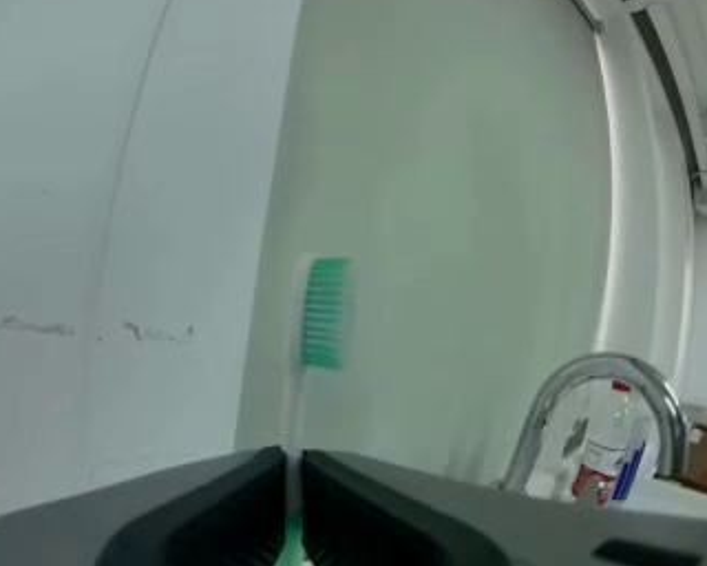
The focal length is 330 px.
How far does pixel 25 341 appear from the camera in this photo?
0.128 meters

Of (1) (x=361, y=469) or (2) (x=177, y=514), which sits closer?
(2) (x=177, y=514)

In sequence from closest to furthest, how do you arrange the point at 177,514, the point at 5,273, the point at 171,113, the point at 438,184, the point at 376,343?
1. the point at 177,514
2. the point at 5,273
3. the point at 171,113
4. the point at 376,343
5. the point at 438,184

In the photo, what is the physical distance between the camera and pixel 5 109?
113mm

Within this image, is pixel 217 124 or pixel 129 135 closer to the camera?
pixel 129 135

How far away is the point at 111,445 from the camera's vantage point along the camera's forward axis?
6.10 inches

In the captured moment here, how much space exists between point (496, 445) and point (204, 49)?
90.0cm

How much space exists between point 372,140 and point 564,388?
15.44 inches

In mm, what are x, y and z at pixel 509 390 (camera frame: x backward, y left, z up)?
(-756, -372, -249)

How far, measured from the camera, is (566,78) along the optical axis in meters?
1.012

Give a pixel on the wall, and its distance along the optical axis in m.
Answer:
[93,326], 0.150 m

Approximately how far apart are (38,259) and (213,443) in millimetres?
155

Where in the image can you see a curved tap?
[617, 365]

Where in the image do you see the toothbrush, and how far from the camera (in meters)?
[323,317], 0.100 meters

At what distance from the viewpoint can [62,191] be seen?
137mm

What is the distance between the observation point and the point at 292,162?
0.398m

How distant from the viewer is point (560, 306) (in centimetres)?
92.1

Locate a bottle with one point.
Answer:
(604,449)

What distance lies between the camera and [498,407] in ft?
2.391

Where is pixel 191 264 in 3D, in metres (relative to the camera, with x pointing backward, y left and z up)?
(-0.182, 0.096, 0.011)

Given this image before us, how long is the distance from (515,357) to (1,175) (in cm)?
89.4
